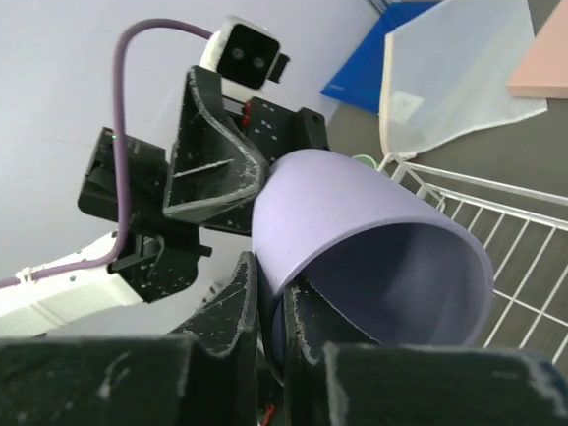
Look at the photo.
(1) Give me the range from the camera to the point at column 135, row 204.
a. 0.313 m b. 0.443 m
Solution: a.
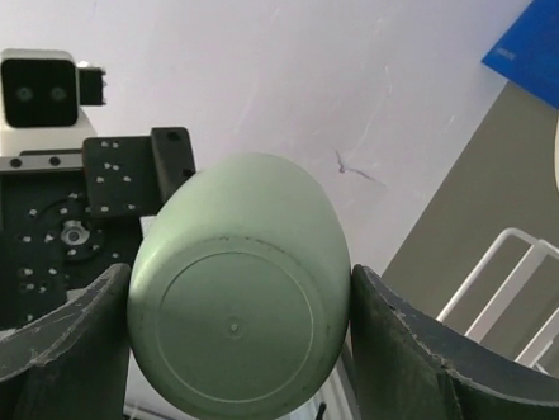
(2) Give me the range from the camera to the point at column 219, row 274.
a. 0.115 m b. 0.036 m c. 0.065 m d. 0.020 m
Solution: a.
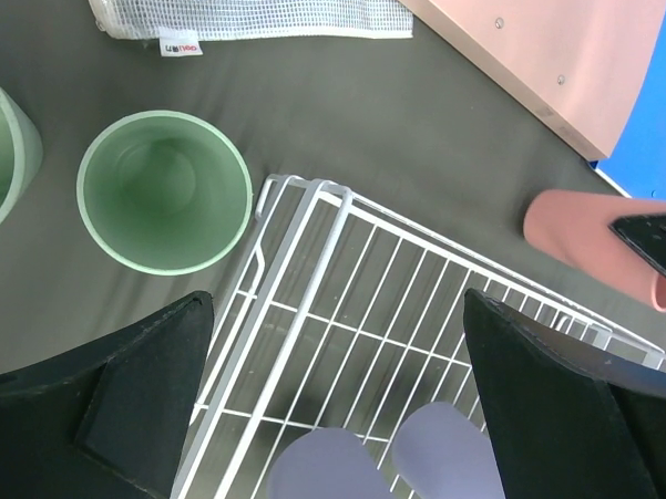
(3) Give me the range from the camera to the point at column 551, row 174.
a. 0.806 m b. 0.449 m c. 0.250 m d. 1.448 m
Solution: b.
